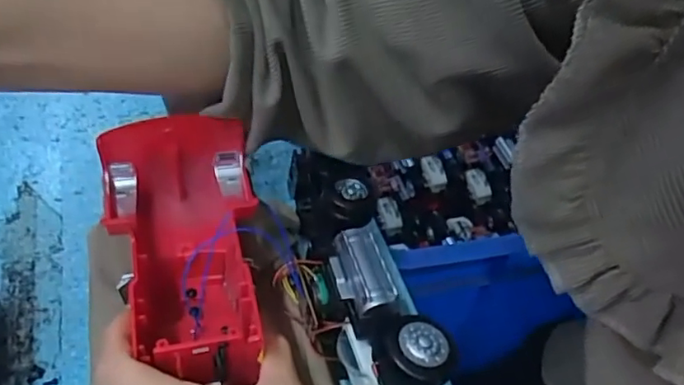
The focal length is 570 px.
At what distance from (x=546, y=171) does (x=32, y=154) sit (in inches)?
14.95

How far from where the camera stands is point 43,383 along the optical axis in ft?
0.99

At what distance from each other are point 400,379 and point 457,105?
0.13 metres

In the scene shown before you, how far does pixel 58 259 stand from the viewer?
1.190 ft

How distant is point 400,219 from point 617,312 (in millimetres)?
538

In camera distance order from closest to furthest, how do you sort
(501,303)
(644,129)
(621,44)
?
(621,44) < (644,129) < (501,303)

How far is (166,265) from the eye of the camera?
28.8 cm

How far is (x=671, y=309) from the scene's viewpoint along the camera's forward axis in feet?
0.74

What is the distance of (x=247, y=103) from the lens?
0.28m

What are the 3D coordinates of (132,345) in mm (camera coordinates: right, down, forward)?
(-89, 65, 234)

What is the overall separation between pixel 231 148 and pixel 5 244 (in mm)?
188

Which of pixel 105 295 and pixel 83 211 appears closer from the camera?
pixel 105 295

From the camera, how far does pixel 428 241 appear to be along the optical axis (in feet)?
2.43

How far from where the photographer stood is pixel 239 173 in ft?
1.00

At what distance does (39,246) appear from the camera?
1.204 feet

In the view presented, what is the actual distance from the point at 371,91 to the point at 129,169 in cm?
13.2

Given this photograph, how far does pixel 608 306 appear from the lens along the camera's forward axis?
23.8cm

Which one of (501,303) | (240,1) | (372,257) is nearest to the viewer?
(240,1)

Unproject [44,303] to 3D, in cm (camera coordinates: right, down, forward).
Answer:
(-18.5, 6.9, 33.9)

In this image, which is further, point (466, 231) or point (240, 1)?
point (466, 231)

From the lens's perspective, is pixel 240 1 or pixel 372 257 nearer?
pixel 240 1

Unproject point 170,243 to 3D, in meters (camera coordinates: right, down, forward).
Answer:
(-0.090, 0.027, 0.292)

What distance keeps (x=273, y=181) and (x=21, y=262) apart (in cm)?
18.4
